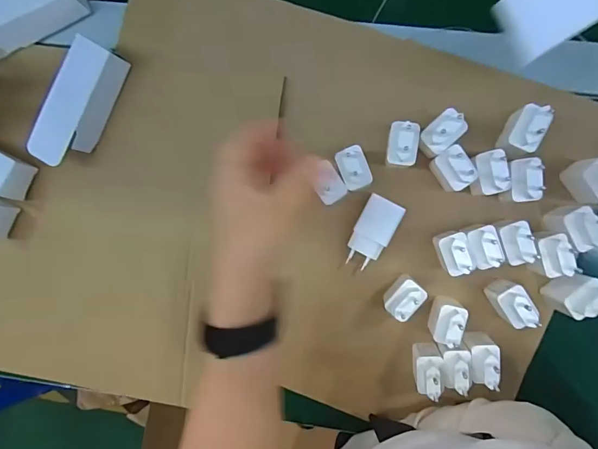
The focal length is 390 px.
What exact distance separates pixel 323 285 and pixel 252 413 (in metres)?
0.165

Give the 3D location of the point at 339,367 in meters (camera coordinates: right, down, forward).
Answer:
(0.049, 0.167, 0.435)

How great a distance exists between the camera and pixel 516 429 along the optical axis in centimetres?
31.6

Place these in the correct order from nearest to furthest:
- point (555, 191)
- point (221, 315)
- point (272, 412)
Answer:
point (221, 315) < point (272, 412) < point (555, 191)

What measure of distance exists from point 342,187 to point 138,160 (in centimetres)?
26.5

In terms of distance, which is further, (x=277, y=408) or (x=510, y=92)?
(x=510, y=92)

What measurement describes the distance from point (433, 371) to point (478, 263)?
11.3cm

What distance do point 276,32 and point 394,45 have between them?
0.438 feet

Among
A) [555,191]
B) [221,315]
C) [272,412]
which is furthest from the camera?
[555,191]

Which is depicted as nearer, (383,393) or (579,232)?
(579,232)

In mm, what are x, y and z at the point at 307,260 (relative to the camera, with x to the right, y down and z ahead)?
(12, 42, 432)

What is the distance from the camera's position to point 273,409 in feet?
1.054

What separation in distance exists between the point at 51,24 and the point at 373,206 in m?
0.407

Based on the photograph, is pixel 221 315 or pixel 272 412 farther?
pixel 272 412

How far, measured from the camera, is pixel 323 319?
0.437 meters

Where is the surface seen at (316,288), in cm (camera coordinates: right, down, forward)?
(2.3, 7.4, 43.6)

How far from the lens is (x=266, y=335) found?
0.973 ft

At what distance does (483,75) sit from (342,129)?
16.8 cm

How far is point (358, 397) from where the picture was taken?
43.1 cm

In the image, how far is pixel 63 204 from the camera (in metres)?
0.505

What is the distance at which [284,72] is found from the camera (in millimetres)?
449

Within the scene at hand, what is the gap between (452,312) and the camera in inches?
14.18

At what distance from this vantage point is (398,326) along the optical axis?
1.409ft
